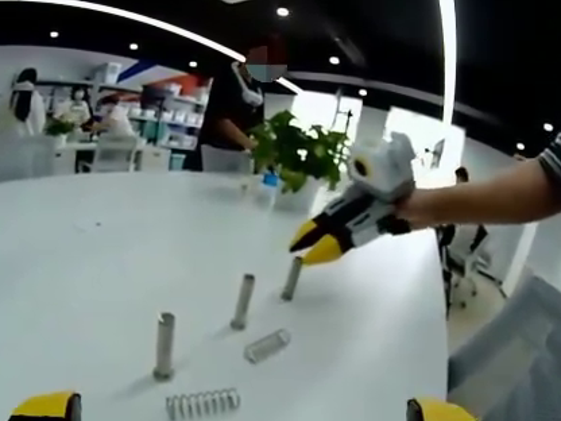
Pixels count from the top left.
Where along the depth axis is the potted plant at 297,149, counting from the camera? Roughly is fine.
I'd say 3 feet.
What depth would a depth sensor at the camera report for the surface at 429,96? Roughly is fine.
Around 13 feet.
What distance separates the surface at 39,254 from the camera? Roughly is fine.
Looks like 1 foot.
